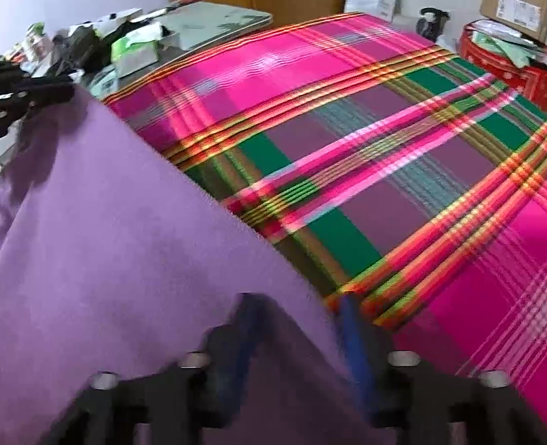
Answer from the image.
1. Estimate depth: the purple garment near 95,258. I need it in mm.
147 mm.
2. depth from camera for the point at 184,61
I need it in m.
0.278 m.
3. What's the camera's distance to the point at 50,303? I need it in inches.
5.4 in.
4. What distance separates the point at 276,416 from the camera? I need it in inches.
4.0 in.
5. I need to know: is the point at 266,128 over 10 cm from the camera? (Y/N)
Y.
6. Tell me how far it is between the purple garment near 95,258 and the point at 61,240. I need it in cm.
3.6 cm.
